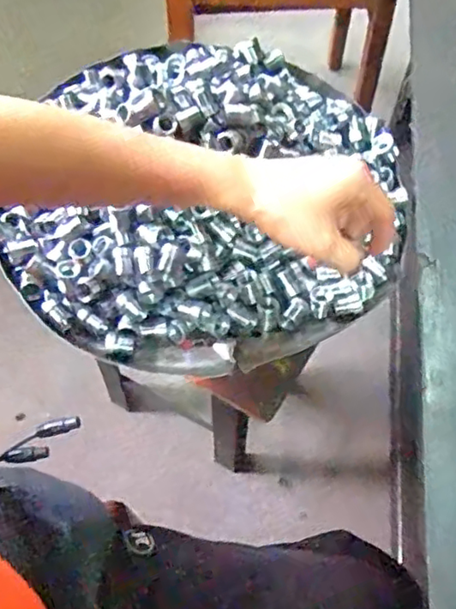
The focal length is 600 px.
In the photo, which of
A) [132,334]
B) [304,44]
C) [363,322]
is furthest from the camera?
[304,44]

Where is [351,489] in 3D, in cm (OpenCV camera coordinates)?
(20.8, 31.3, 100.9)

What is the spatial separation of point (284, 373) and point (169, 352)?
1.820 feet

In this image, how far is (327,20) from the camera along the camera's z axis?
4.677 feet

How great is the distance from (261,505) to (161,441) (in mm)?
201

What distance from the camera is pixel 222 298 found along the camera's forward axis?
50.7cm

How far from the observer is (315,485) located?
101.6 centimetres

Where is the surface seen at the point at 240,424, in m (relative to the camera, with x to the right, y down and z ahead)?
(0.020, 0.198, 0.985)

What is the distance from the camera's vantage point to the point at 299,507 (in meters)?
0.97

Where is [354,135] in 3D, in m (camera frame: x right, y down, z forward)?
(0.123, -0.164, 0.597)

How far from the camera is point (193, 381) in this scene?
3.184 ft

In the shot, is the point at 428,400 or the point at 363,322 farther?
the point at 363,322

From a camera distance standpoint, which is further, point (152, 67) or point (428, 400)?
point (152, 67)

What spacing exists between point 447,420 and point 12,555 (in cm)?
33.8

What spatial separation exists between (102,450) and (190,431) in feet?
0.52

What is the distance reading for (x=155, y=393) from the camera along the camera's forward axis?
3.220 feet

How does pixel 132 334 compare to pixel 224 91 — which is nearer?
pixel 132 334

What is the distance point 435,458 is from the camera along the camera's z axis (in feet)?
1.45

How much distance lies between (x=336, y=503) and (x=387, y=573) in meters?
0.48

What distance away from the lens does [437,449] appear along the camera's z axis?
0.44 meters

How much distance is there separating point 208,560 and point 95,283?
262mm

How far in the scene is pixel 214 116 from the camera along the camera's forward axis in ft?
1.76

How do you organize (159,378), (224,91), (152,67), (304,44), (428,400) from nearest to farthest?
(428,400)
(224,91)
(152,67)
(159,378)
(304,44)
